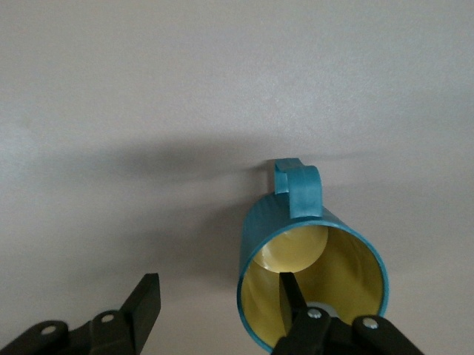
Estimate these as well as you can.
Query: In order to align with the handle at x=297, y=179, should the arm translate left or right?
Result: Right
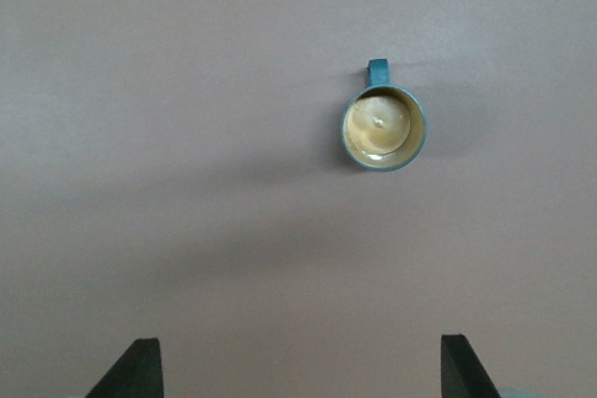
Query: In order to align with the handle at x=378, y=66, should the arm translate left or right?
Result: Right
